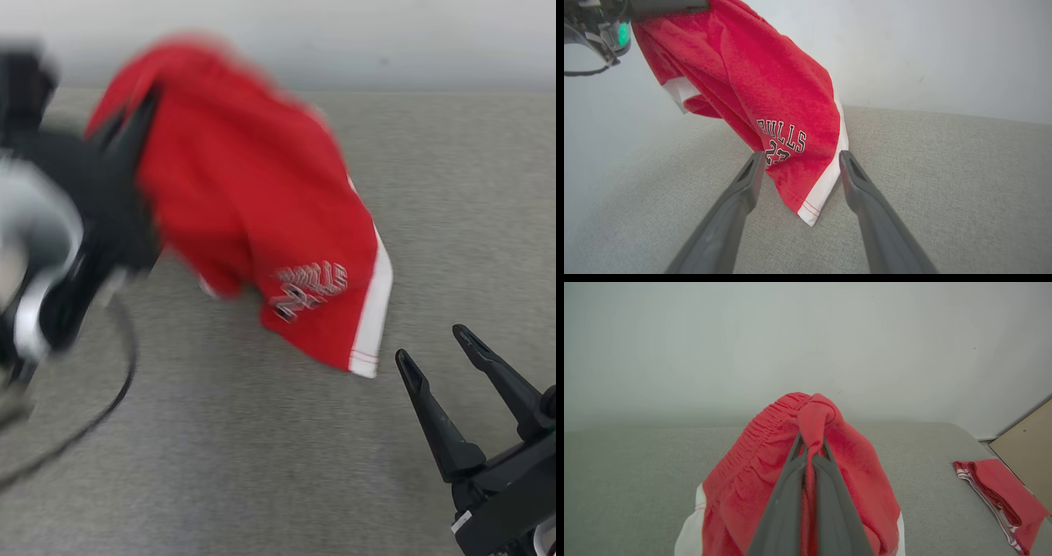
Q: Which one is deeper in the image, pixel (1006, 242) or pixel (845, 26)?
A: Pixel (845, 26)
Q: Give the depth of pixel (625, 239) relative to the camera.
A: 23.3 cm
Q: What is the distance between pixel (1006, 242) and pixel (957, 67), measured point to point?
A: 35.3 cm
Q: Compare pixel (939, 64) with pixel (1007, 136): which one is closer to the camera?
A: Pixel (1007, 136)
Q: What's the camera depth reading for pixel (937, 120)?
A: 29.8 cm
Q: From the camera, how far is pixel (957, 67)?
A: 37.3 cm
